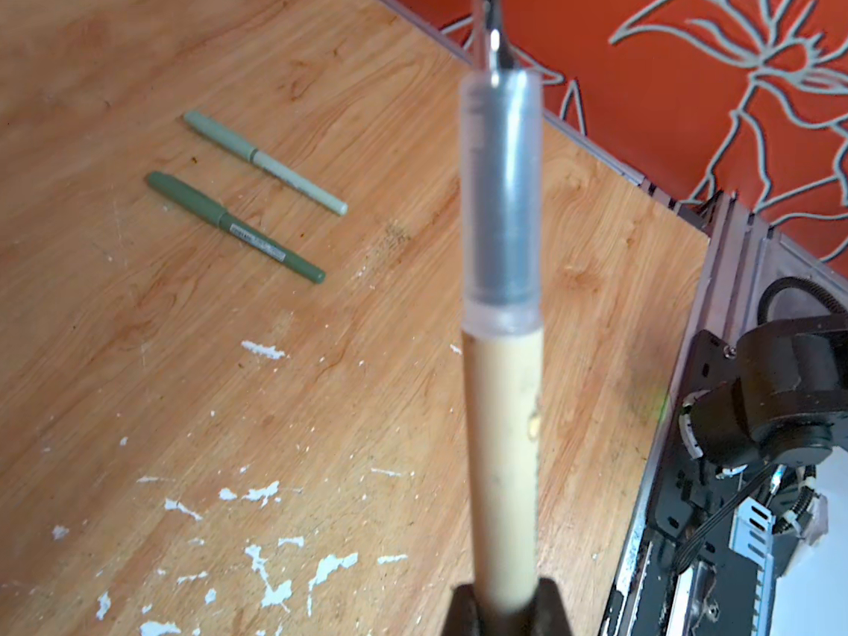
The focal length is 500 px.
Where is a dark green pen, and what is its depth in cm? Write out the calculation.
Pixel: (174, 188)
Opposite edges: (149, 173), (323, 279)
Span in the image = √((323 - 149)² + (279 - 173)²) = 204 px
True span ≈ 14.4 cm
Distance from the camera = focal length × true span / span in the image = 500 × 14.4 / 204 = 35.3 cm
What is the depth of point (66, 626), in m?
0.26
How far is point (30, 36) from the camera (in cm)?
39.1
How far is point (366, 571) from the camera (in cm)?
31.3
